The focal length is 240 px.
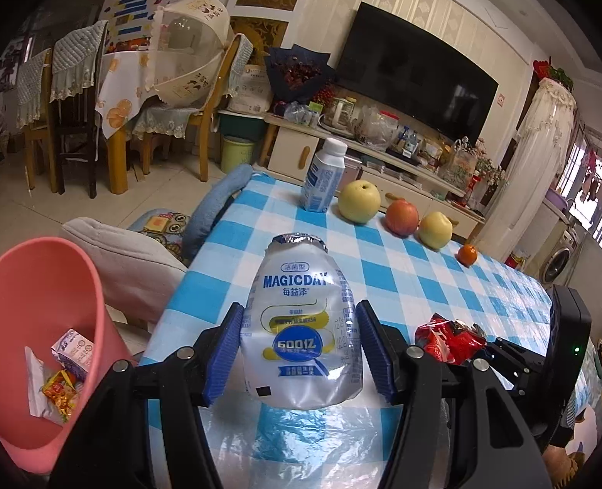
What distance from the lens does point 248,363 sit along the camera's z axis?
8.8 cm

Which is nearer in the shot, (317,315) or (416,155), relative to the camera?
(317,315)

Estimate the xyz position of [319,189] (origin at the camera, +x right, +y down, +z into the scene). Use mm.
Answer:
(32, -96, 405)

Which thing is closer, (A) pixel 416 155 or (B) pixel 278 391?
(B) pixel 278 391

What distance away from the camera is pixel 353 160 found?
4.319 ft

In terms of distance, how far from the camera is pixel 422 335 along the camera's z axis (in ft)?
0.730

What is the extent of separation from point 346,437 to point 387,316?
0.163 m

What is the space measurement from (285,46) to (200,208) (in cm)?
148.8

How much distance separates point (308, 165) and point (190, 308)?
4.241 ft

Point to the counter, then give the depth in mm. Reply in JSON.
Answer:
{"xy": [438, 273], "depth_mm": 400}

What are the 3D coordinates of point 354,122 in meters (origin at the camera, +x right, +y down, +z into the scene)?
(0.333, -0.758, 1.306)

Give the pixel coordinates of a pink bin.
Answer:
(53, 326)

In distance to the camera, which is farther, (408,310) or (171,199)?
(171,199)

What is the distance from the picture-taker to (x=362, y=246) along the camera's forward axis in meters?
0.389

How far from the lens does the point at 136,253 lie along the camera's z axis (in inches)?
8.89

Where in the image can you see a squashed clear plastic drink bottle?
(301, 326)

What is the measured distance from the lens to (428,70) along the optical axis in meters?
1.126

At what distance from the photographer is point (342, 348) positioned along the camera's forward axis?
0.313ft

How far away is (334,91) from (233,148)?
0.777m

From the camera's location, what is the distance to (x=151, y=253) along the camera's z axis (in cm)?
23.3
